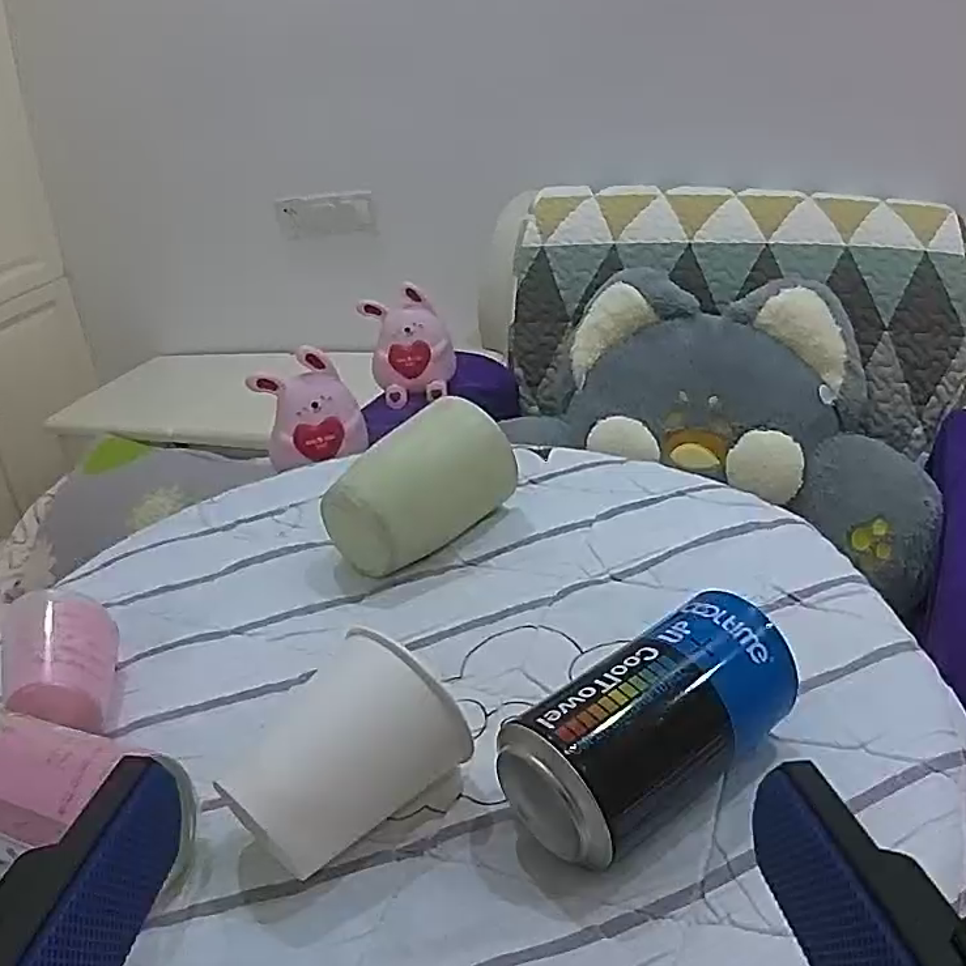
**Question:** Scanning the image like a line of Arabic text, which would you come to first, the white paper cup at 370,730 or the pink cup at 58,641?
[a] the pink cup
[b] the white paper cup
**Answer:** b

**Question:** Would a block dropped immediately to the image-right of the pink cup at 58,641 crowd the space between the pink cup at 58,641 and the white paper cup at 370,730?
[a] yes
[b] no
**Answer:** a

